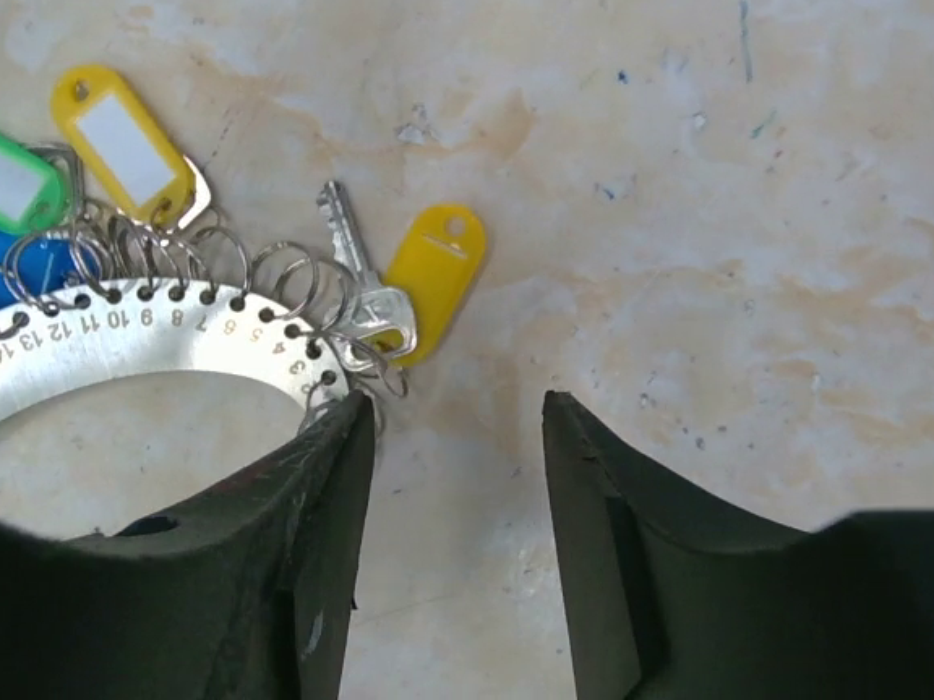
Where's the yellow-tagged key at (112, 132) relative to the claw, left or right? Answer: Left
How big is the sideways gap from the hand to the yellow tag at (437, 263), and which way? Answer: Left: 0.008 meters
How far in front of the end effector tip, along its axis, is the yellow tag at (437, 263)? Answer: Approximately 0.047 meters
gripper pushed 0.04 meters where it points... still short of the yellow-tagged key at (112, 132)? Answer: Yep
